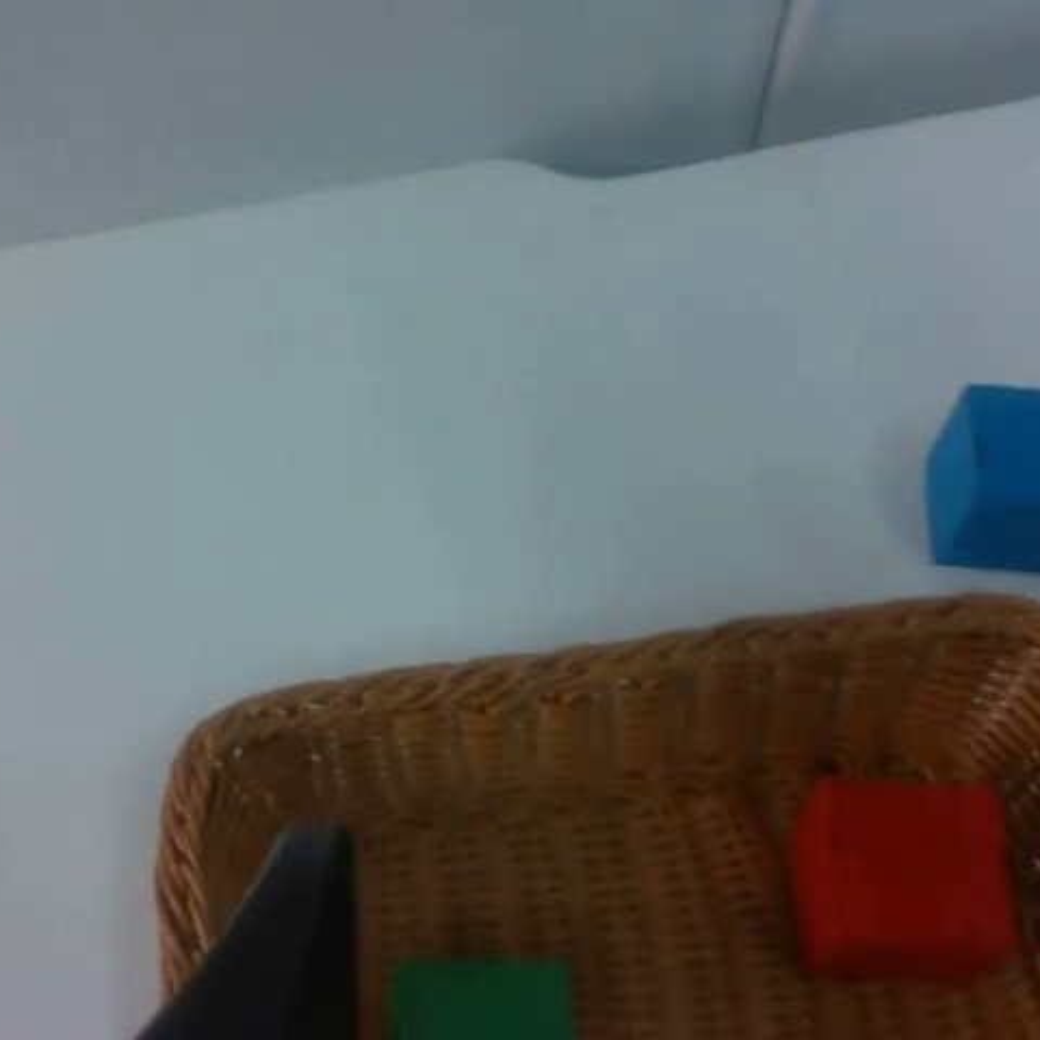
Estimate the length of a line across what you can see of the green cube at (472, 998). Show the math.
Real size: about 4.9 cm
Opposite edges: (391, 998), (570, 998)
Apparent size = 570 - 391 = 179 px
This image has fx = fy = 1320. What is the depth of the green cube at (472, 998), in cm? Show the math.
Depth = focal length * real size / apparent size = 1320 * 4.9 / 179 = 36.1 cm
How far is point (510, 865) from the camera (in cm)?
43.7
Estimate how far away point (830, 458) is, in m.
0.528
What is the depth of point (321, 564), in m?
0.512
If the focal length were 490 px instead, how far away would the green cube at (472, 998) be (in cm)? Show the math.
Depth = focal length * real size / apparent size = 490 * 4.9 / 179 = 13.4 cm
